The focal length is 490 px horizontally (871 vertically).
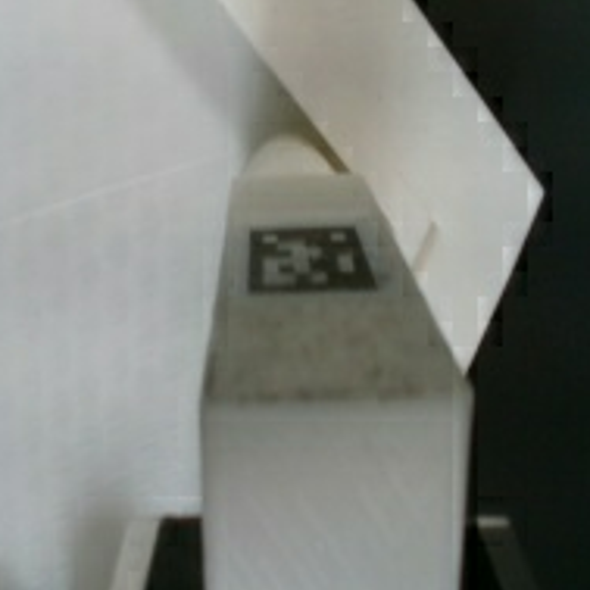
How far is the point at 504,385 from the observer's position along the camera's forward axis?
0.166 m

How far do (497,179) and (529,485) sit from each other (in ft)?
0.246

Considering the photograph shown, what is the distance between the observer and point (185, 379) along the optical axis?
0.154m

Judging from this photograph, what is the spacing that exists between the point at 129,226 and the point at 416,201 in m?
0.082

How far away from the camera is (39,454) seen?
0.153m

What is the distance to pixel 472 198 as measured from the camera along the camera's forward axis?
0.128 m

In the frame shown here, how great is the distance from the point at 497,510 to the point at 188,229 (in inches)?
4.62

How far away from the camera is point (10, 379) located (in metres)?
0.149

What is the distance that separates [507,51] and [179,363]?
113 mm

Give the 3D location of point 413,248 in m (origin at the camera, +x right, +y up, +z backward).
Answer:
(0.031, 0.007, -0.128)

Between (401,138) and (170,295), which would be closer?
(401,138)

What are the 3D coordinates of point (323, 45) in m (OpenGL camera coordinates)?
(0.007, 0.034, -0.118)

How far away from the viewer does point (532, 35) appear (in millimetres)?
149

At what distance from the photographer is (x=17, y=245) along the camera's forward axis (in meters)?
0.143

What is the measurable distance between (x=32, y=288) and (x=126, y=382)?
31 millimetres

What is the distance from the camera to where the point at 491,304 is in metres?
0.133

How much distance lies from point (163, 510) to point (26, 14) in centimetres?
9.2

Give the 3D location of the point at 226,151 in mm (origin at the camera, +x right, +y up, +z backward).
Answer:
(-20, 24, -145)

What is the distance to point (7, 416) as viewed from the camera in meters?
0.151

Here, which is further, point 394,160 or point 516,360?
point 516,360

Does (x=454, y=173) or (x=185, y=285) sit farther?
(x=185, y=285)
